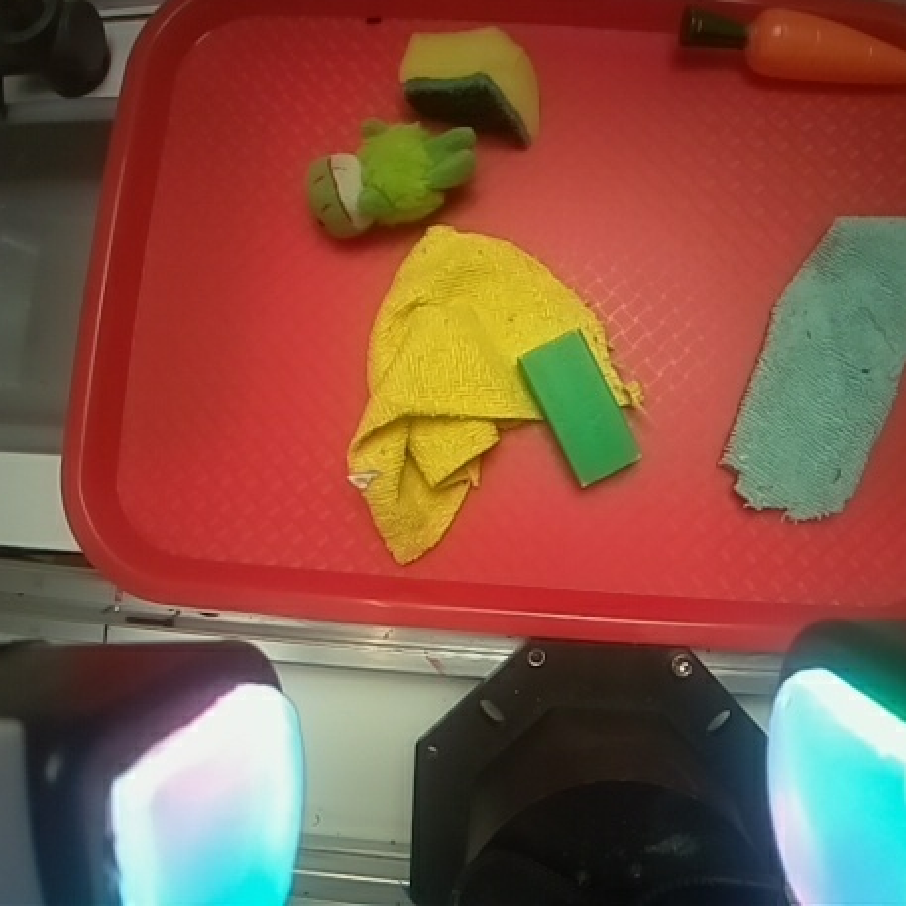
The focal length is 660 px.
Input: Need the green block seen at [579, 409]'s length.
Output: around 0.060 m
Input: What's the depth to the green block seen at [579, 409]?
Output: around 0.271 m
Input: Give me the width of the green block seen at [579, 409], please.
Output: around 0.029 m
